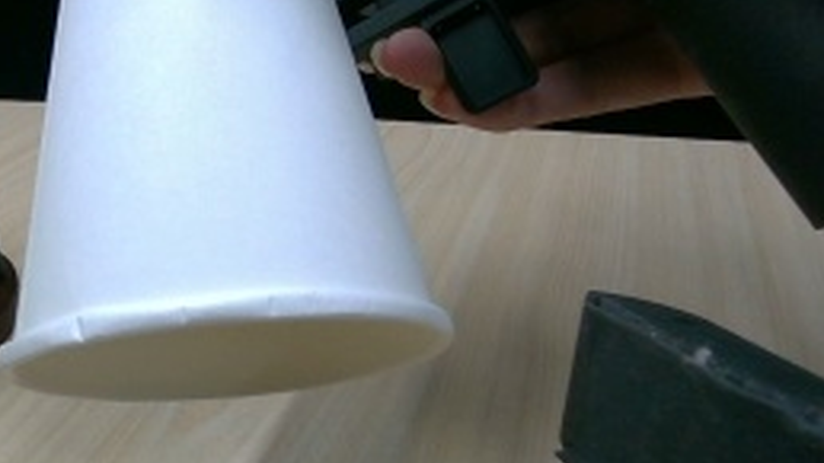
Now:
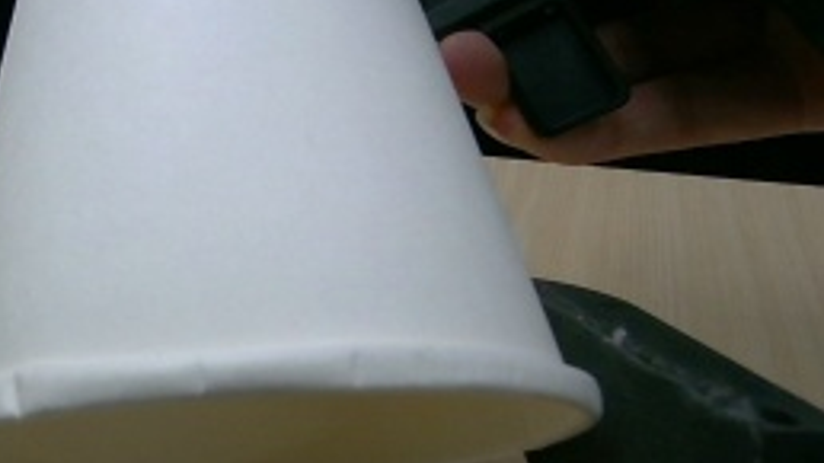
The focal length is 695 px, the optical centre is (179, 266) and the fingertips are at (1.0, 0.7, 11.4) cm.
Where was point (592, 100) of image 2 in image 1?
[510, 81]
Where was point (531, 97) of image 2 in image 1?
[463, 80]
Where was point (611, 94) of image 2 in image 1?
[525, 75]
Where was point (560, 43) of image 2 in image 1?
[485, 34]
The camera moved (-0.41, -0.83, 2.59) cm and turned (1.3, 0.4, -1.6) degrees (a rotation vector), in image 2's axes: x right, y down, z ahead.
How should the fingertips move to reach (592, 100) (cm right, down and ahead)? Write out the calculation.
Match in image 1: (510, 81)
Lens distortion: small
With the camera's turn undone = (510, 81) rotated by (-1.3, -0.4, 1.6) degrees = (507, 108)
Disparity in x = 507 − 592 = -85 px
Pixels from centre = 507 − 179 = 328 px
Depth = (focal length × move right − pixels from centre × move ahead) ÷ disparity = (695 × (-0.41) − 328 × 2.59) ÷ (-85) = (-284.95 − 849.52) ÷ (-85) = -1134.47 ÷ (-85) = 13.3 cm
Right of the camera = (x − centre x) × depth ÷ focal length = (592 − 179) × 13.3 ÷ 695 = 7.9 cm
Down from the camera = (y − centre y) × depth ÷ focal length = (100 − 266) × 13.3 ÷ 695 = -3.2 cm
From the fingertips = (right, down, depth) − fingertips = (7.9, -3.2, 13.3) − (1.0, 0.7, 11.4) = (6.9, -3.9, 1.9) cm
Is that point where the fingertips would close? no
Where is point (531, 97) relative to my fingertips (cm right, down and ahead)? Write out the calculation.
Match in image 1: (463, 80)
Lens distortion: small
With the camera's turn undone = (463, 80) rotated by (-1.3, -0.4, 1.6) degrees = (461, 105)
Disparity in x = 461 − 531 = -70 px
Pixels from centre = 461 − 179 = 282 px
Depth = (focal length × move right − pixels from centre × move ahead) ÷ disparity = (695 × (-0.41) − 282 × 2.59) ÷ (-70) = (-284.95 − 730.38) ÷ (-70) = -1015.33 ÷ (-70) = 14.5 cm
Right of the camera = (x − centre x) × depth ÷ focal length = (531 − 179) × 14.5 ÷ 695 = 7.3 cm
Down from the camera = (y − centre y) × depth ÷ focal length = (97 − 266) × 14.5 ÷ 695 = -3.5 cm
From the fingertips = (right, down, depth) − fingertips = (7.3, -3.5, 14.5) − (1.0, 0.7, 11.4) = (6.3, -4.2, 3.1) cm
Is that point where the fingertips would close? no
